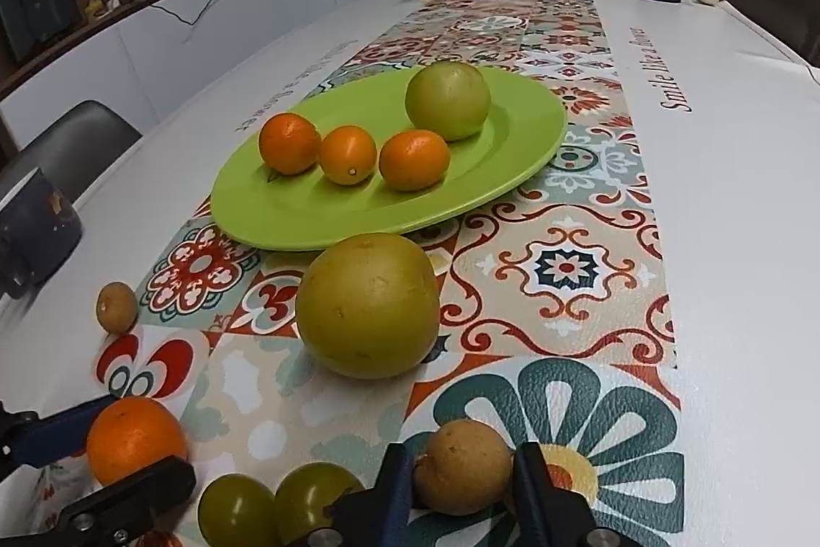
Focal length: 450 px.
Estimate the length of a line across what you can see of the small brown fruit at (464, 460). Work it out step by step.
Physical size ≈ 2.7 cm
Edges: (458, 516), (470, 418)
Size in the image = √((470 − 458)² + (516 − 418)²) = 99 px
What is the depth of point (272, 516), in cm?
11.3
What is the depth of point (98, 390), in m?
0.177
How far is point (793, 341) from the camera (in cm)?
14.3
